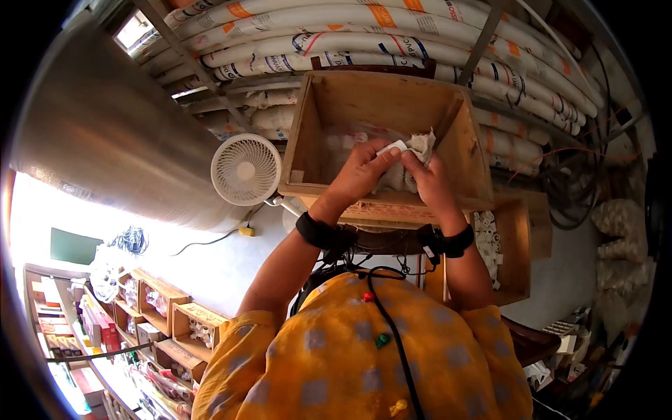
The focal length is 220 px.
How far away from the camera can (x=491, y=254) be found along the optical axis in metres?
0.733

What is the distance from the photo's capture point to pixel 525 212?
607 millimetres

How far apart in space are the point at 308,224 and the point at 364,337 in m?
0.173

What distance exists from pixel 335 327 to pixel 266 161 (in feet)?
1.779

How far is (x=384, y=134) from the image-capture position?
573mm

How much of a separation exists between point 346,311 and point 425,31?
73.1 cm

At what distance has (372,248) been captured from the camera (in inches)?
32.95

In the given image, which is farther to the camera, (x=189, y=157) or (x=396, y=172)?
(x=189, y=157)

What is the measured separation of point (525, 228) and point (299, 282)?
0.859 metres

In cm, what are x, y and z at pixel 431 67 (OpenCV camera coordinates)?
(31.2, -45.2, 53.5)

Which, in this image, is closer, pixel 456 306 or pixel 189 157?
pixel 456 306

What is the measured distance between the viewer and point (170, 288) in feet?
4.097

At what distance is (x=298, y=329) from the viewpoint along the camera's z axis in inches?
8.67

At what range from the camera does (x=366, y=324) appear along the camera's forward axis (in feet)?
0.746

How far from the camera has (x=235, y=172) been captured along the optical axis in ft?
1.989

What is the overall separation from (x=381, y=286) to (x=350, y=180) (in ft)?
0.579

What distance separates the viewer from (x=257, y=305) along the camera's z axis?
0.280 m

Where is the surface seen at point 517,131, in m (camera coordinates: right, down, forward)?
(1.191, -0.494, 0.959)

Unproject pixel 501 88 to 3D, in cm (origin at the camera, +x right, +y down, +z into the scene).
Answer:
(66.2, -47.4, 56.4)

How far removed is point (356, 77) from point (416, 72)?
0.979 ft
